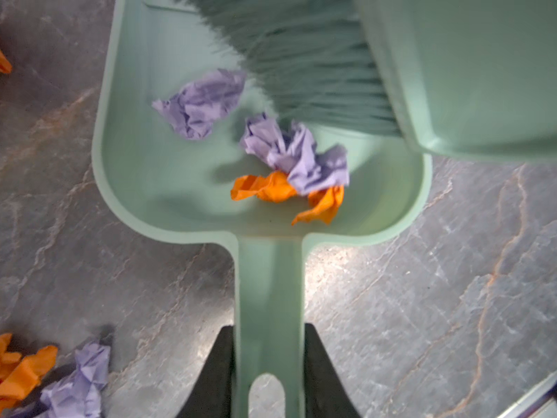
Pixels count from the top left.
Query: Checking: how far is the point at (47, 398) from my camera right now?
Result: 11.2 cm
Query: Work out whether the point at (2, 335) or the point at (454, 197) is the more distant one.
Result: The point at (454, 197)
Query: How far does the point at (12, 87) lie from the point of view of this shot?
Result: 10.6 cm
